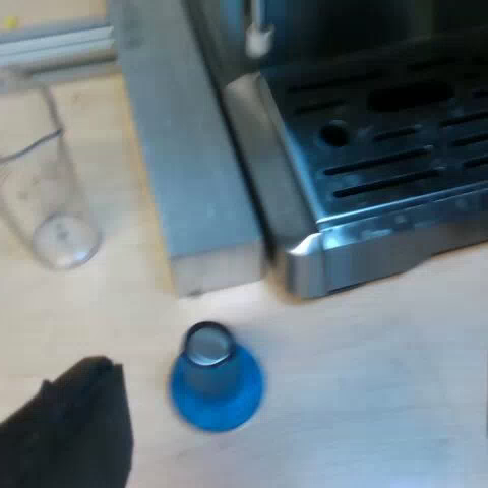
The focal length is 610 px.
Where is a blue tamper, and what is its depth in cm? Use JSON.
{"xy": [216, 381], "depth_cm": 28.6}
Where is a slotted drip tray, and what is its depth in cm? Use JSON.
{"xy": [414, 124], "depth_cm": 36.0}
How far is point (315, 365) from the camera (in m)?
0.35
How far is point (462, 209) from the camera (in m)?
0.34
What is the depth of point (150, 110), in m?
0.36
